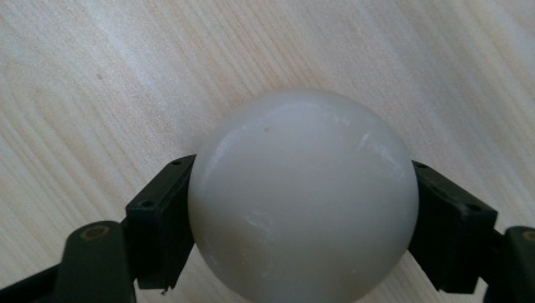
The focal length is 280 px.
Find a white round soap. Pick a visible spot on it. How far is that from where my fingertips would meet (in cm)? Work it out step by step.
Where the fingertips would meet: pixel (288, 167), depth ≈ 11.2 cm
White round soap: pixel (303, 202), depth ≈ 7.1 cm
Ahead = object depth − fingertip depth = 7.1 − 11.2 = -4.1 cm
Right of the fingertips ≈ 0.1 cm
Down from the fingertips ≈ 0.7 cm
Straight-line distance = √(ahead² + right² + down²) = √((-4.1)² + 0.1² + 0.7²) = 4.2 cm
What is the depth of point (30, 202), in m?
0.110
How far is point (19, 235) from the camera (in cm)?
11.3
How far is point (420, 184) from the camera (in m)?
0.079
